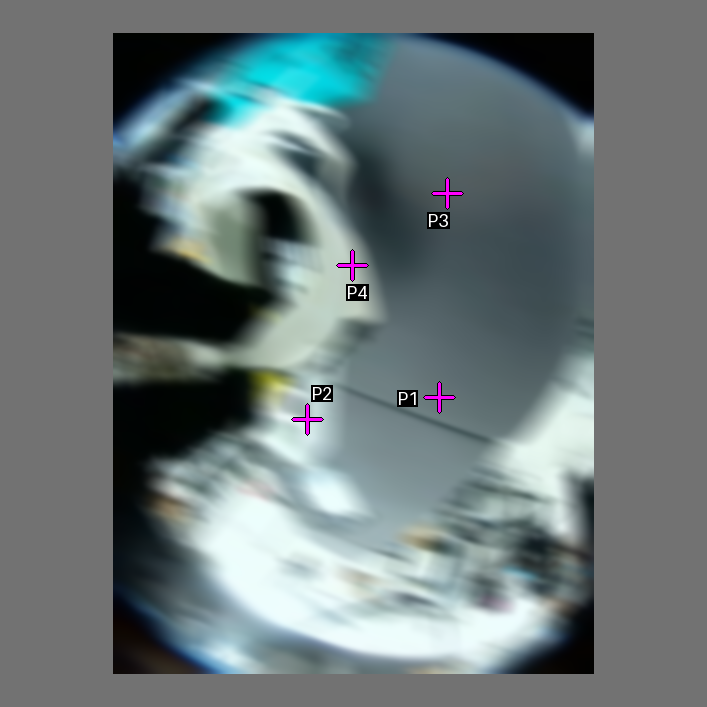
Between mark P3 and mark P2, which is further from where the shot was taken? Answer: mark P2
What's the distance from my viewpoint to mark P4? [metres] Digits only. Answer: 0.135
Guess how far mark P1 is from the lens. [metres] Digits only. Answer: 0.325
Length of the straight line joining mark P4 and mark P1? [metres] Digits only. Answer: 0.266
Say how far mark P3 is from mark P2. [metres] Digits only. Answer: 0.407
